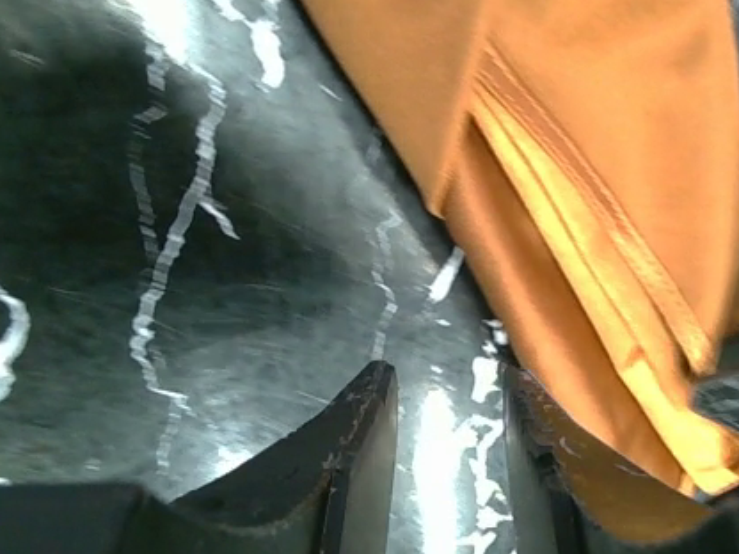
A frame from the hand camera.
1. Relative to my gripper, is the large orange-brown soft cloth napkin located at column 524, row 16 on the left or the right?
Right for the large orange-brown soft cloth napkin located at column 524, row 16.
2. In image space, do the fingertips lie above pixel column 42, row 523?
Yes.
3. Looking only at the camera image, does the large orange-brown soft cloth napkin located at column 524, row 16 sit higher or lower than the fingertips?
The large orange-brown soft cloth napkin located at column 524, row 16 is higher in the camera image.
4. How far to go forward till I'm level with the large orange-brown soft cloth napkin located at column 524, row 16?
2.3 in.
